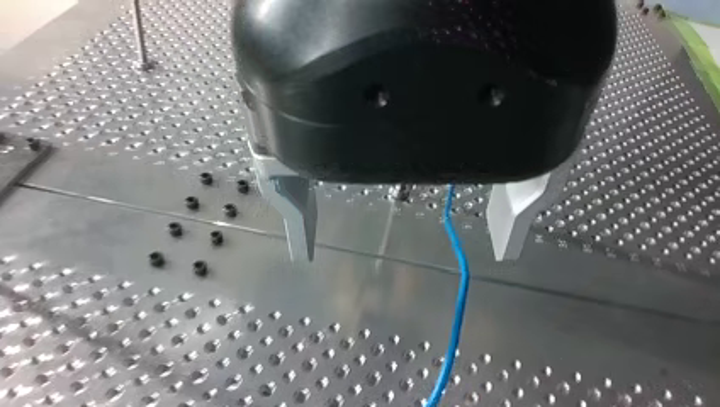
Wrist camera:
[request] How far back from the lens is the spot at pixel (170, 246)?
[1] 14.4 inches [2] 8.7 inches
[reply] [1] 14.4 inches
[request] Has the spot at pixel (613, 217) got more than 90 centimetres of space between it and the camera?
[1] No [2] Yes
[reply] [1] No
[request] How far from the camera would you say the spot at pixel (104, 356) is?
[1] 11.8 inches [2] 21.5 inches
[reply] [1] 11.8 inches
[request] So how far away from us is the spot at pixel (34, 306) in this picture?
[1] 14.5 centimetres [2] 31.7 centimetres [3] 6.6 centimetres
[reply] [2] 31.7 centimetres
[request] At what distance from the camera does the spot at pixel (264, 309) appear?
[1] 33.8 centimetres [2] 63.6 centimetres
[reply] [1] 33.8 centimetres
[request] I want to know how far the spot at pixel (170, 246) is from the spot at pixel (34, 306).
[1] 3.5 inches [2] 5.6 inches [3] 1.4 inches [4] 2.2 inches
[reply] [1] 3.5 inches
